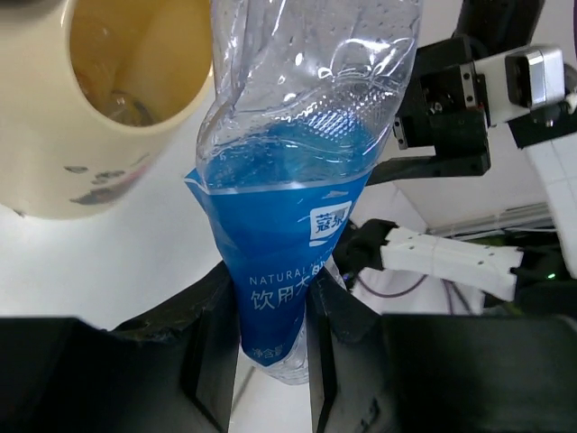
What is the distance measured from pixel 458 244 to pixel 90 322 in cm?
52.4

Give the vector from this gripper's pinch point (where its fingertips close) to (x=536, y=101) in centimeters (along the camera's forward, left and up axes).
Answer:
(12.2, -19.9, 10.8)

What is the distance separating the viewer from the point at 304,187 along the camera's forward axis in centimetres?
9.8

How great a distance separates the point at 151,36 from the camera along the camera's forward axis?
0.323 metres

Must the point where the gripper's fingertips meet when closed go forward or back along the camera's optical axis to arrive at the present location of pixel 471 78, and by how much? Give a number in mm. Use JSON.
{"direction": "forward", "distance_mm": 152}

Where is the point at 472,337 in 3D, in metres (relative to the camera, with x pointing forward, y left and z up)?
(0.033, -0.017, -0.011)

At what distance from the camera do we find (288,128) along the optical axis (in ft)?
0.313

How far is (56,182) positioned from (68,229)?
14.5 cm

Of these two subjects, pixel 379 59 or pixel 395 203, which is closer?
pixel 379 59

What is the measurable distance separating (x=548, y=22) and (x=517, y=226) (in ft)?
1.237

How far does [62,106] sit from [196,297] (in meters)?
0.196

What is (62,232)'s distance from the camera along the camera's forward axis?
0.445 m

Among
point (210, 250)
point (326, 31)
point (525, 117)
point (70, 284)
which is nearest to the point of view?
point (326, 31)

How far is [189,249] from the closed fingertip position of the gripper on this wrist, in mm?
424

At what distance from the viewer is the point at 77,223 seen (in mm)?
459

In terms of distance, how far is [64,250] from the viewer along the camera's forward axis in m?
0.443

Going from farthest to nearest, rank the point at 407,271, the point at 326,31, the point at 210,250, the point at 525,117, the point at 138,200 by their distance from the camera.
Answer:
the point at 407,271 > the point at 210,250 > the point at 138,200 > the point at 525,117 > the point at 326,31

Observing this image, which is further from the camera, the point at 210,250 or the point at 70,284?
the point at 210,250

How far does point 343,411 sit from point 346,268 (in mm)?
590

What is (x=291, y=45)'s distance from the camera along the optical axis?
0.304ft

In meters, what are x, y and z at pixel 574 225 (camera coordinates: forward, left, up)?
(0.387, -0.316, -0.006)

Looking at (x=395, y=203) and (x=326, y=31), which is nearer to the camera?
(x=326, y=31)

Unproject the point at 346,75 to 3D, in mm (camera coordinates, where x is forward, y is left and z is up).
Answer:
(98, -16, 40)

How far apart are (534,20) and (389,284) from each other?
602 millimetres

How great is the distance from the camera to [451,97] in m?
0.324

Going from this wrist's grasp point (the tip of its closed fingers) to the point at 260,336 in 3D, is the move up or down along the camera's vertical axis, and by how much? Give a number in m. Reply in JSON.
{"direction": "down", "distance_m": 0.023}

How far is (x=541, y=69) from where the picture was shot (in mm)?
264
